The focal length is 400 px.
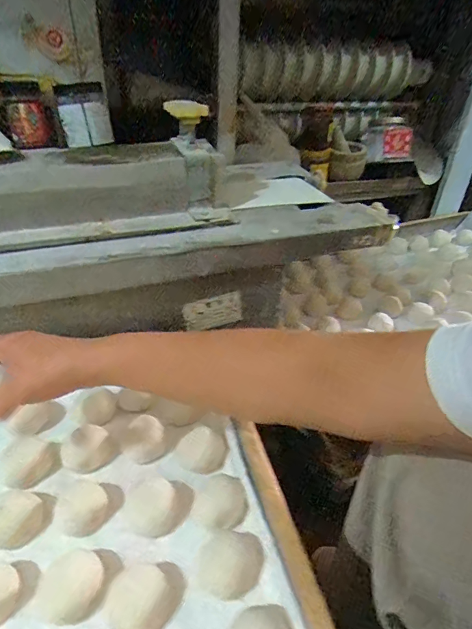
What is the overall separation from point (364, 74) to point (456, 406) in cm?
133.4

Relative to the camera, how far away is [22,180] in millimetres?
585

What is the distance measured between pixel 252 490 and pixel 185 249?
12.61 inches

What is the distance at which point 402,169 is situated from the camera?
1.15 m

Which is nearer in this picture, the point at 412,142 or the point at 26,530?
the point at 26,530

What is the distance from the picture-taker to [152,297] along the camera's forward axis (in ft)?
1.97

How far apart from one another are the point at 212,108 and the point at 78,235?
19.73 inches

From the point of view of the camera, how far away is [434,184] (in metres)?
1.21

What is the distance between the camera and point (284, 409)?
0.34m

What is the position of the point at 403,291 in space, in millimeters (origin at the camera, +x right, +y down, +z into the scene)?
(420, -58, 1006)

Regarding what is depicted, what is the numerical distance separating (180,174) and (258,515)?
1.617 feet

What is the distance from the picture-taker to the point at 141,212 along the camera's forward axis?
63.3cm

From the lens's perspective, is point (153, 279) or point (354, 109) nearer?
point (153, 279)

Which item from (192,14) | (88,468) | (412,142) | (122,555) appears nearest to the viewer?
(122,555)

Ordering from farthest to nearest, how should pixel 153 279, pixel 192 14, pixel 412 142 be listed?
pixel 412 142 → pixel 192 14 → pixel 153 279

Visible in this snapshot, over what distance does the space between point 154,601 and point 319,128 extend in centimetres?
107.3

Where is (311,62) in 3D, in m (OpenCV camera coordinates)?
(0.200, -0.668, 1.062)

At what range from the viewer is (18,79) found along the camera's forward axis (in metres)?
0.70

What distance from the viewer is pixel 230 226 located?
617 mm

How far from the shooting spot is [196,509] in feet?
1.41

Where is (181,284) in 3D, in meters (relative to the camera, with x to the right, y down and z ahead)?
(-0.081, -0.045, 0.595)

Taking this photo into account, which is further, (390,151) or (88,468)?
(390,151)

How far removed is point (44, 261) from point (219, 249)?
0.23m
